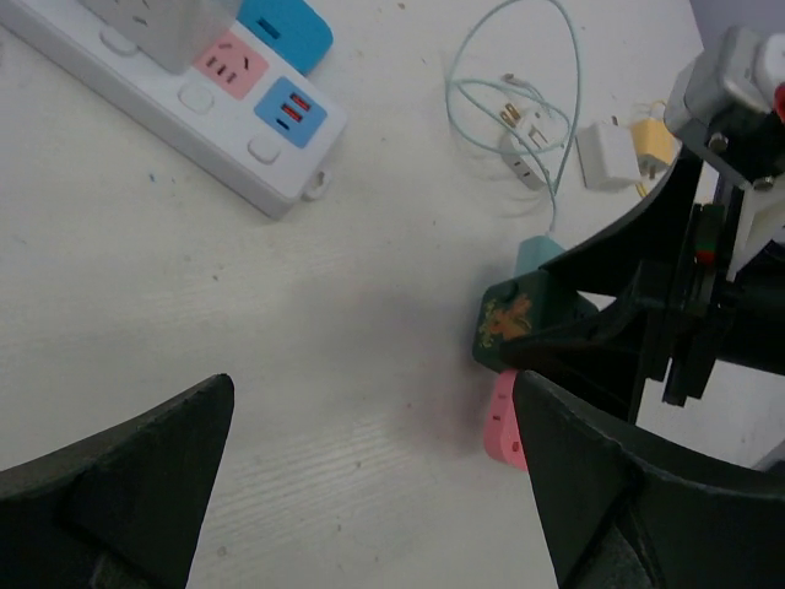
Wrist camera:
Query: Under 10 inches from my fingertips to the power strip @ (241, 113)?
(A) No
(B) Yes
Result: (B) Yes
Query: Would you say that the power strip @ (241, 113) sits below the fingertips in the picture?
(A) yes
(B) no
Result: (B) no
